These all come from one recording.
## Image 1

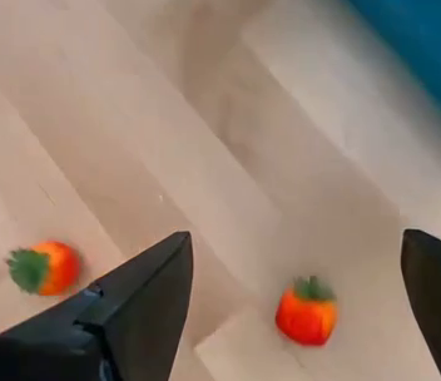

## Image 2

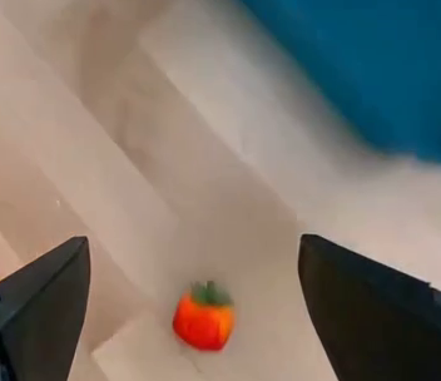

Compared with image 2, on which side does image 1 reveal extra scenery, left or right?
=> Left.
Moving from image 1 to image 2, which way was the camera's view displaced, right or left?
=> Right.
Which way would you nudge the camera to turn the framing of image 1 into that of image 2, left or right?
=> Right.
